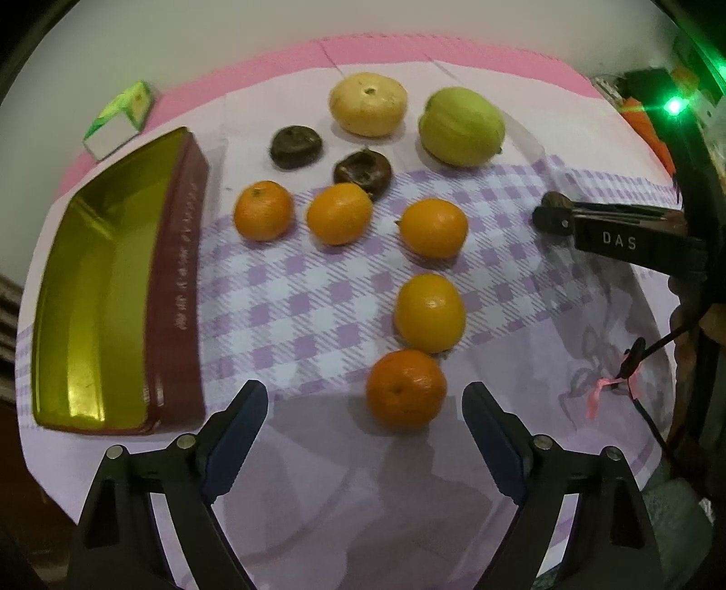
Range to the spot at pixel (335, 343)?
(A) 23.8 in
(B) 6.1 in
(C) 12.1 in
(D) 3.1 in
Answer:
B
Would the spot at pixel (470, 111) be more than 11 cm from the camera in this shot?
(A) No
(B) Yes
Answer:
B
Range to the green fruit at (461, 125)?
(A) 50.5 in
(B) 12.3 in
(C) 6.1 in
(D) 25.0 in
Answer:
C
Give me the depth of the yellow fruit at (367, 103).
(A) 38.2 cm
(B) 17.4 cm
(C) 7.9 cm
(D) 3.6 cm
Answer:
B
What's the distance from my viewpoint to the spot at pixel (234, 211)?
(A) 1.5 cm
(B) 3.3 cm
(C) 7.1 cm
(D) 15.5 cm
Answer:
D
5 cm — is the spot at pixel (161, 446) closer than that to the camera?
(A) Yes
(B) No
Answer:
B
